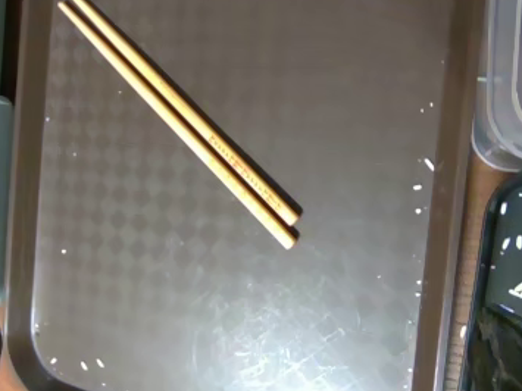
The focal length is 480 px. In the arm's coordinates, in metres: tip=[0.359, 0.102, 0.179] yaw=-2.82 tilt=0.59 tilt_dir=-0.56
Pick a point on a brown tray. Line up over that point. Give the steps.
Brown tray: pixel (188, 328)
Spot straight below the gripper: (361, 237)
Gap right in the picture ≈ -0.109 m
Gap up in the picture ≈ -0.066 m
Picture right, in the arm's axes = (cos(yaw), sin(yaw)) = (cos(-2.82), sin(-2.82)) = (-0.949, -0.316)
Picture up, in the arm's axes = (-sin(yaw), cos(yaw)) = (0.316, -0.949)
Move = gap right * picture right + gap up * picture up = -0.109 * (-0.949, -0.316) + (-0.066) * (0.316, -0.949) = (0.083, 0.097) m
Target = tip + move = (0.359, 0.102) + (0.083, 0.097) = (0.442, 0.199) m
Length of the move = sqrt(0.083^2 + 0.097^2) = 0.128 m
Lined up before moving (within 0.02 m)? 0.128 >= 0.02, so no
